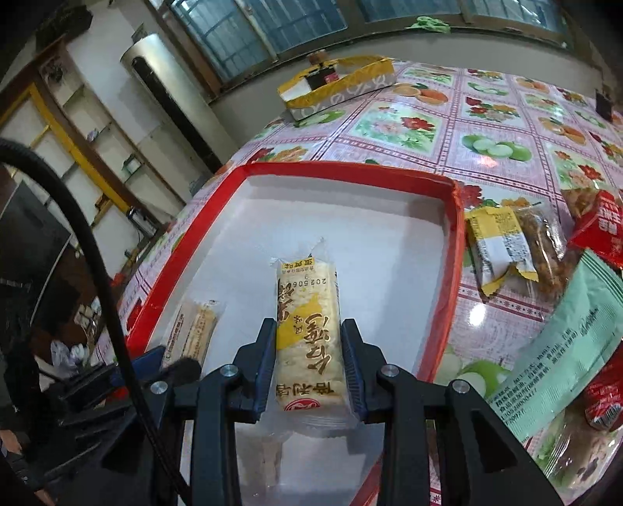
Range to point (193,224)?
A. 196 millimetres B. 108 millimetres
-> A
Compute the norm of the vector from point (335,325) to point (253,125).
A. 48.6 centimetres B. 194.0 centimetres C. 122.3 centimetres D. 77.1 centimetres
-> B
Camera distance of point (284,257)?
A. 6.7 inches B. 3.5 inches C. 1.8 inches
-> A
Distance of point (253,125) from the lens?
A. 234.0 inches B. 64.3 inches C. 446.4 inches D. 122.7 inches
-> B
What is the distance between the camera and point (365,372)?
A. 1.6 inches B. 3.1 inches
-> B
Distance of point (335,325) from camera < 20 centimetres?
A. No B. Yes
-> B
